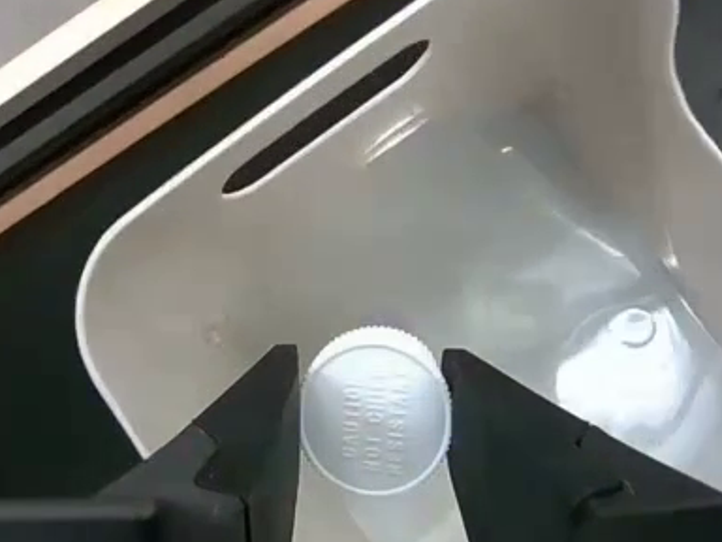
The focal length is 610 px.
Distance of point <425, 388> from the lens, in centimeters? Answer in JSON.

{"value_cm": 9.7}

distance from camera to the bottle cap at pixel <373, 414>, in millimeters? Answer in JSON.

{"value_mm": 98}

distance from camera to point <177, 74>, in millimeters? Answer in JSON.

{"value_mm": 203}

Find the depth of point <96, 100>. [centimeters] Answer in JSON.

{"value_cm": 19.1}

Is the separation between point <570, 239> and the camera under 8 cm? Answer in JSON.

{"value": false}

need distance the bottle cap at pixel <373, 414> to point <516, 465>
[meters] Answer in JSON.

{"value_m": 0.028}

